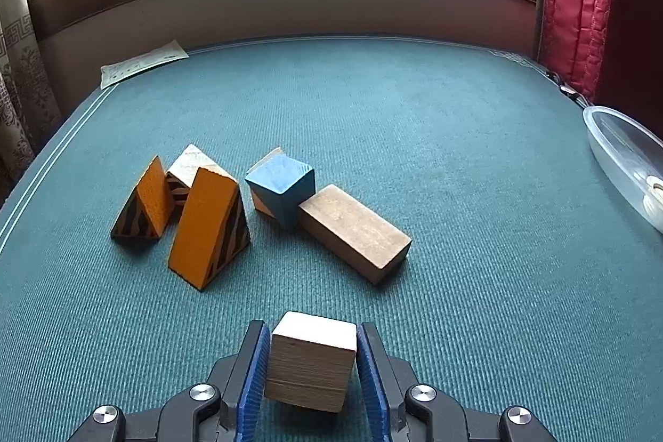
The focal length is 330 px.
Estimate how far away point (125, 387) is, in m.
0.127
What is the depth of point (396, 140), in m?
0.248
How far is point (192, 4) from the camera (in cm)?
44.3
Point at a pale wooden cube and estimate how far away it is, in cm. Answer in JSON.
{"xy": [314, 351], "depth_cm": 10.7}
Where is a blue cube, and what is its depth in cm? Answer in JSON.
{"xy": [284, 182], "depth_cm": 17.3}
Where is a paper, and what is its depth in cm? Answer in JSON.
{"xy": [115, 72], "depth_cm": 41.4}
